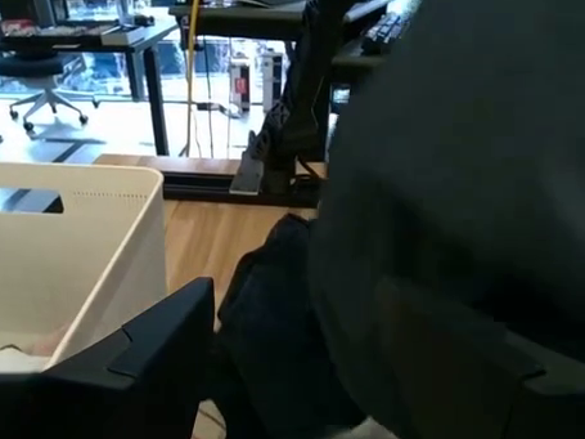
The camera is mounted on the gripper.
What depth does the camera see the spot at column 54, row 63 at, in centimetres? 269.4 cm from the camera.
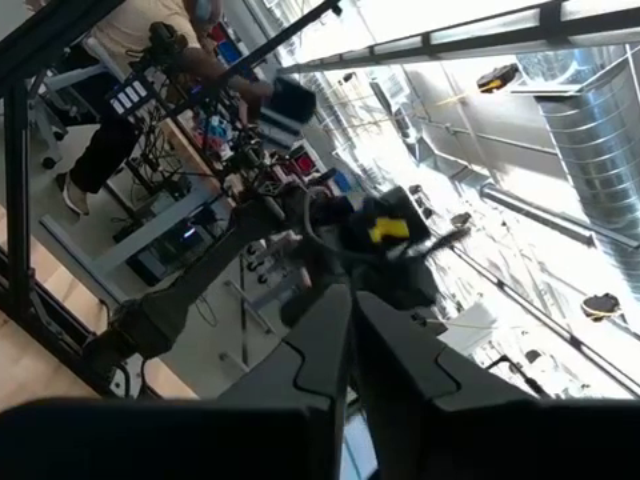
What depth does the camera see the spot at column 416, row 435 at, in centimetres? 6.6 cm from the camera.
